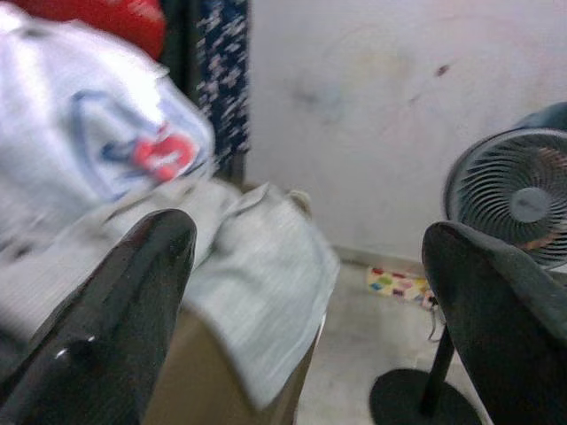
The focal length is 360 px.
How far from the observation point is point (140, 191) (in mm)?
328

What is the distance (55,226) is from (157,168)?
0.379 ft

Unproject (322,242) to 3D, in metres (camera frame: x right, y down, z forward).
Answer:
(0.040, 0.032, 0.405)

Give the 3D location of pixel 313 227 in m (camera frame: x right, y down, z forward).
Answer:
(0.029, 0.015, 0.392)

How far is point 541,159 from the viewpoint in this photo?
1.988 ft

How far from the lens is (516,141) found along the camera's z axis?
60.9 cm

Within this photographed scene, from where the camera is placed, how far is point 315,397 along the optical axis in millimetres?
977

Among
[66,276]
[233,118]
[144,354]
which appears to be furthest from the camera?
[233,118]

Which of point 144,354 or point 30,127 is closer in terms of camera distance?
point 144,354

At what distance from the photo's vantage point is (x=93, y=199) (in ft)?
0.956

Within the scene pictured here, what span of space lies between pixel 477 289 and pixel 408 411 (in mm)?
1047

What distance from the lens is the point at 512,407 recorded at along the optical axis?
2.62 inches

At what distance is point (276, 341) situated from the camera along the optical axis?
299 millimetres

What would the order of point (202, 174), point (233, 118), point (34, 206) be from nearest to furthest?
point (34, 206), point (202, 174), point (233, 118)

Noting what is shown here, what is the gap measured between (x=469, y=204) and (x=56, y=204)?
0.629m

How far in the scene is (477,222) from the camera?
652mm

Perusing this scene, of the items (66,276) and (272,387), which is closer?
(66,276)

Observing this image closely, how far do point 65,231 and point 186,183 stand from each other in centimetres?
13.9

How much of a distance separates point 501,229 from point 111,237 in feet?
2.152

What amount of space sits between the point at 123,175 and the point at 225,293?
14.6 cm

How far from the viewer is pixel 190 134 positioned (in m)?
0.404

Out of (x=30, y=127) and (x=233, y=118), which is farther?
(x=233, y=118)

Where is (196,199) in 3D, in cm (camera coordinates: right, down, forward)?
(-7.8, -1.2, 31.0)
